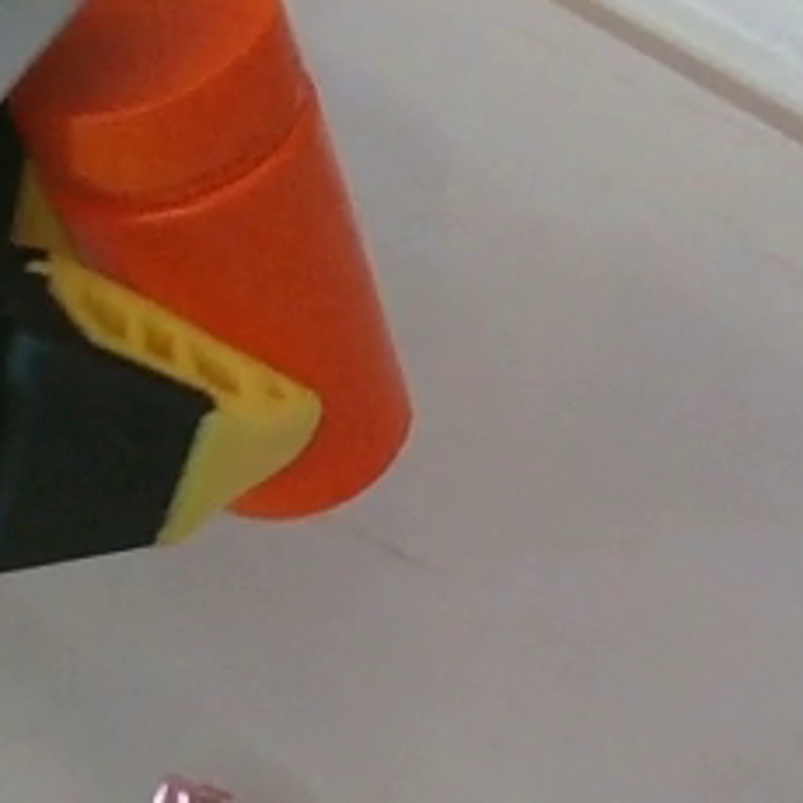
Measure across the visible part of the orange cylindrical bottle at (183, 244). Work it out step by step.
True size ≈ 4.9 cm
Endpoints: (92, 272), (346, 195)
Apparent size = √((346 - 92)² + (272 - 195)²) = 265 px
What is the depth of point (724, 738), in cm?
39.9
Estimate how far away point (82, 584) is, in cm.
42.1
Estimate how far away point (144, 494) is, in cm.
24.8
